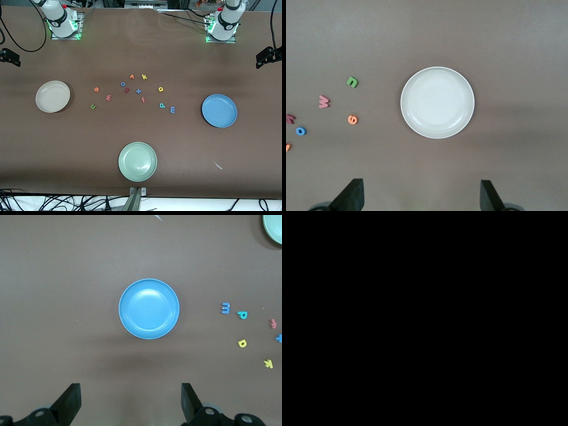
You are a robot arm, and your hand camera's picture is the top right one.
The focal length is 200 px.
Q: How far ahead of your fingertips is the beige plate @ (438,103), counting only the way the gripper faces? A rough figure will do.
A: 40 cm
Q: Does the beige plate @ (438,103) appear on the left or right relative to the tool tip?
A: right
